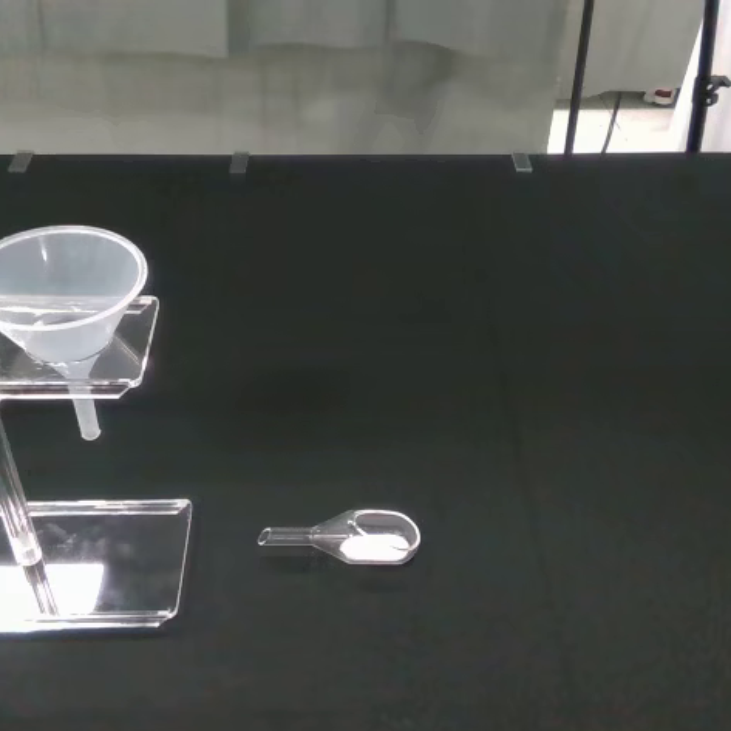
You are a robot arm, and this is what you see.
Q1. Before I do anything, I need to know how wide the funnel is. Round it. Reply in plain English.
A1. Best guess: 7 centimetres.

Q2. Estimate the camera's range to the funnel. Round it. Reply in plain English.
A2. The depth is 49 centimetres.

